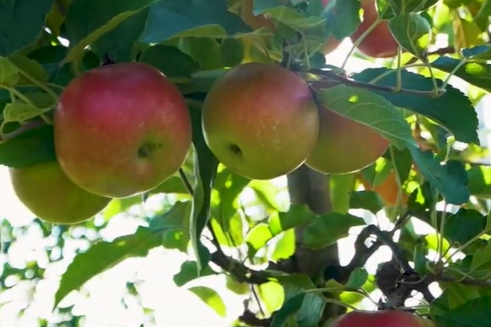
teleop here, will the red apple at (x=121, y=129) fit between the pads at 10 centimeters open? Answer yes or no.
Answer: yes
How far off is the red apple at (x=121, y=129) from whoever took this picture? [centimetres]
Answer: 71.9 centimeters
